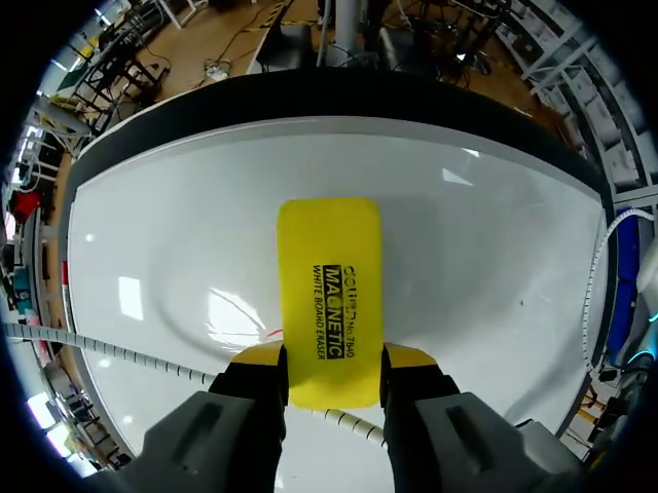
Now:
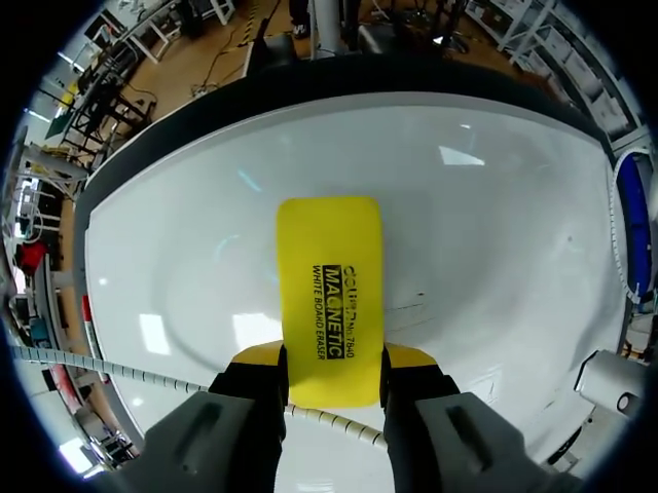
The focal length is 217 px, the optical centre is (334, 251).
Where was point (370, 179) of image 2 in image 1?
hidden
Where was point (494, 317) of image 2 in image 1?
hidden
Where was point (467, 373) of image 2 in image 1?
[354, 411]
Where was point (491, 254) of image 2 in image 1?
[398, 309]
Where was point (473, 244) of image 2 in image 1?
hidden
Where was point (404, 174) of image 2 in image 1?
hidden
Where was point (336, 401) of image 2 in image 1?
moved
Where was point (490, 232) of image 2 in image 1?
[403, 287]
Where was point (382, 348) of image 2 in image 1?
on the gripper
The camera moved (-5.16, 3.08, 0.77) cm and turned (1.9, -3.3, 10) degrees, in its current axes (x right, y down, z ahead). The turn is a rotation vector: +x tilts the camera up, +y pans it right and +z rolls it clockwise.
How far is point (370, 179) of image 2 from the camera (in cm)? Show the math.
Match in image 1: hidden, so can't triangulate
Depth: about 12.5 cm
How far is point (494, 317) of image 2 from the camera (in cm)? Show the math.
Match in image 1: hidden, so can't triangulate
Depth: about 11.5 cm
